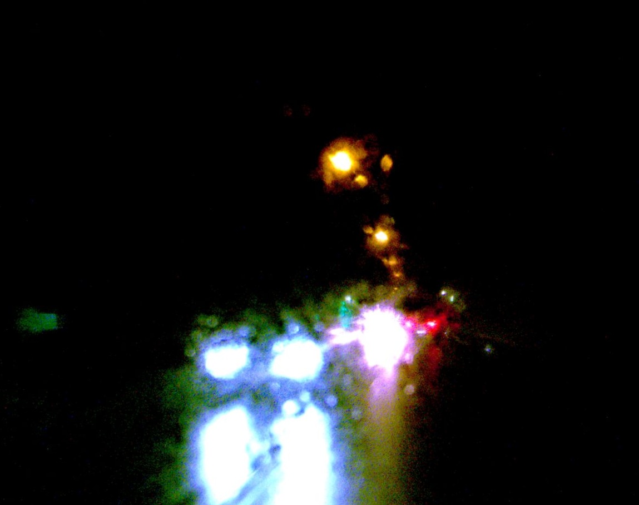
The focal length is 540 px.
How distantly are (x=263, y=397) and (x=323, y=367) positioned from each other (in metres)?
1.52

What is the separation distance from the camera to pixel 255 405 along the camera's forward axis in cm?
1263

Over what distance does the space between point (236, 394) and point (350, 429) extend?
576 cm

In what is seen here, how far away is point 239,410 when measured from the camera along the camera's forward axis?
12.4 m

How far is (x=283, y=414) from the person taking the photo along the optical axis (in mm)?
12568

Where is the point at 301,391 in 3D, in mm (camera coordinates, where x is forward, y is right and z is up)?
(12623, -434, -3197)

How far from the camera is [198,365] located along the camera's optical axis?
52.1 feet

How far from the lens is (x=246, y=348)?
13.0 meters

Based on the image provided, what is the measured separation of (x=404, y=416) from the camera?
7.97 m

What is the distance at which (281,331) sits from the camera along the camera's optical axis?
42.5ft

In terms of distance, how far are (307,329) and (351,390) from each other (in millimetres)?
2535

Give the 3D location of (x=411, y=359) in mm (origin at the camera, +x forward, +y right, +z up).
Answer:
(28090, 4813, -5601)

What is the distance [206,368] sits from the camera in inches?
630

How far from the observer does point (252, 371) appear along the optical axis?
506 inches

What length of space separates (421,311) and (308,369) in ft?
54.0

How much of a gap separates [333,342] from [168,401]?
13.2 ft

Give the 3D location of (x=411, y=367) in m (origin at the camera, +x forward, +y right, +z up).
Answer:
(28.01, 4.83, -6.04)
